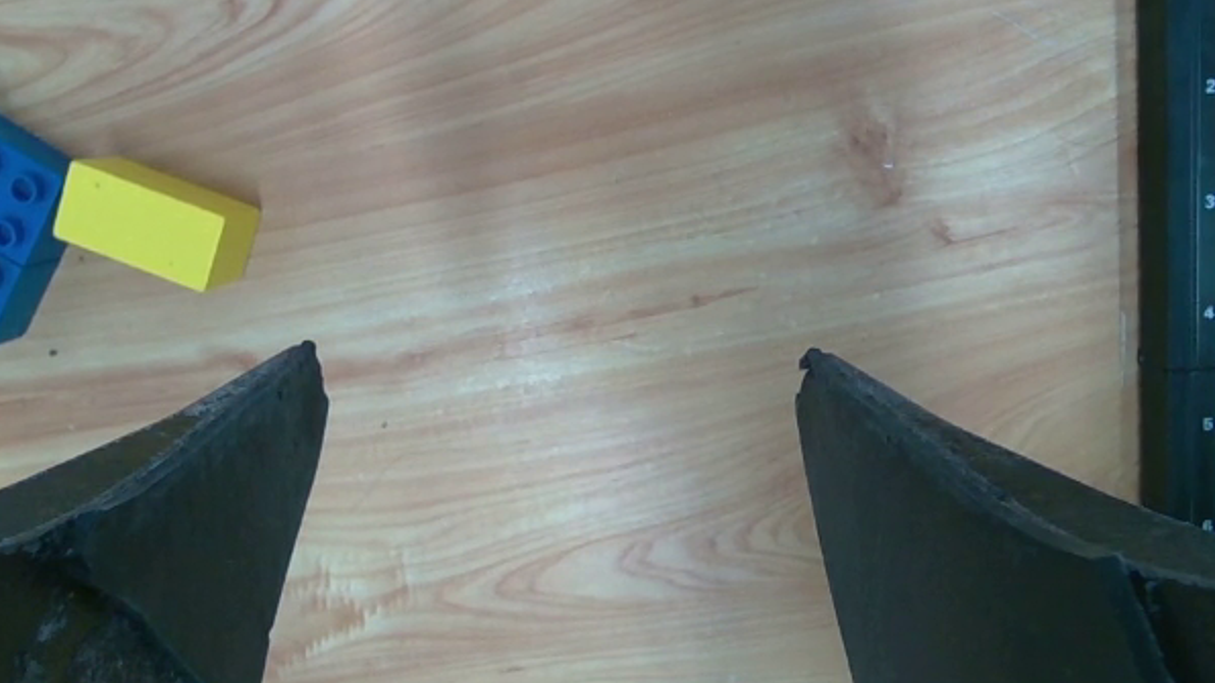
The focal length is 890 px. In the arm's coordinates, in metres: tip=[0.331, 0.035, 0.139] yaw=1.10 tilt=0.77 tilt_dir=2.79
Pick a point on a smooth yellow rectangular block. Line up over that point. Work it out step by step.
Smooth yellow rectangular block: at (141, 217)
Going straight down, the gripper lands at: (607, 269)
Error right in the picture ≈ -0.136 m
Error up in the picture ≈ 0.015 m
Picture right, in the arm's axes = (cos(yaw), sin(yaw)) = (cos(1.10), sin(1.10)) = (0.454, 0.891)
Picture up, in the arm's axes = (-sin(yaw), cos(yaw)) = (-0.891, 0.454)
Move = error right × picture right + error up × picture up = -0.136 × (0.454, 0.891) + 0.015 × (-0.891, 0.454) = (-0.075, -0.114) m
Goal = tip + move = (0.331, 0.035) + (-0.075, -0.114) = (0.256, -0.079) m
Distance to move = √((-0.075)² + (-0.114)²) = 0.136 m
Lined up before moving (within 0.02 m)? 0.136 ≥ 0.02, so no
